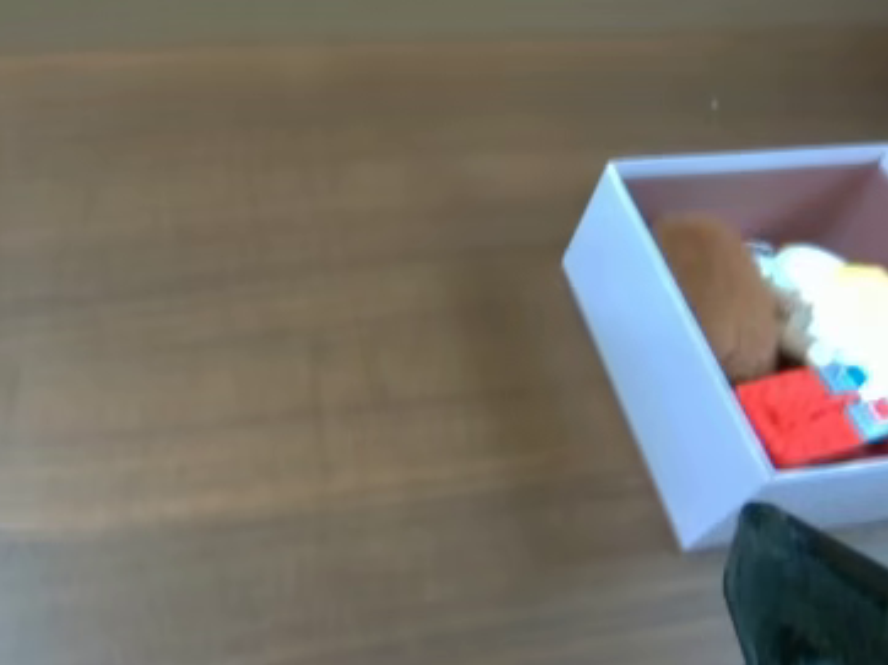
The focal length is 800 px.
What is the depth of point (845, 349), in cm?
43.2
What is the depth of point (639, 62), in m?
0.66
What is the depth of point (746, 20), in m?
0.71
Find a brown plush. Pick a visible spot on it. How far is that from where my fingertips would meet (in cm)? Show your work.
Where the fingertips would meet: pixel (342, 541), depth ≈ 9.5 cm
Brown plush: pixel (705, 249), depth ≈ 42.3 cm
Ahead = object depth - fingertip depth = 42.3 - 9.5 = 32.8 cm
Right of the fingertips ≈ 19.0 cm
Down from the fingertips ≈ -3.9 cm
Total distance = sqrt(ahead^2 + right^2 + down^2) = sqrt(32.8^2 + 19.0^2 + (-3.9)^2) = 38.1 cm
